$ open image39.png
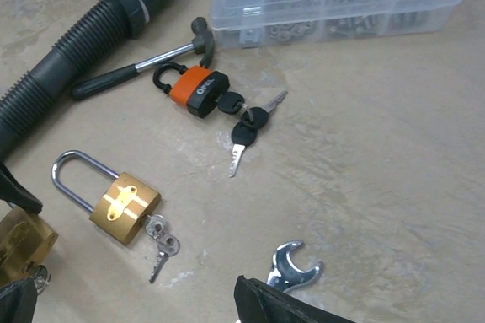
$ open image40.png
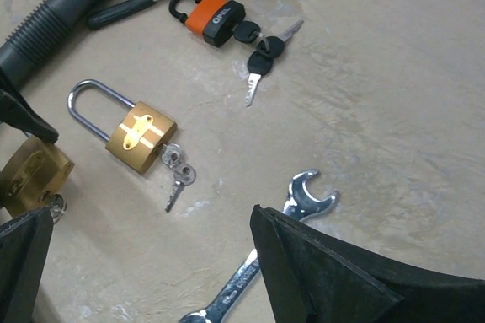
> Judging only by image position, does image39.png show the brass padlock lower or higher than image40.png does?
Lower
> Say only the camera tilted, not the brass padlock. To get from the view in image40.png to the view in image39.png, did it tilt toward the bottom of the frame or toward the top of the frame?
Toward the top of the frame
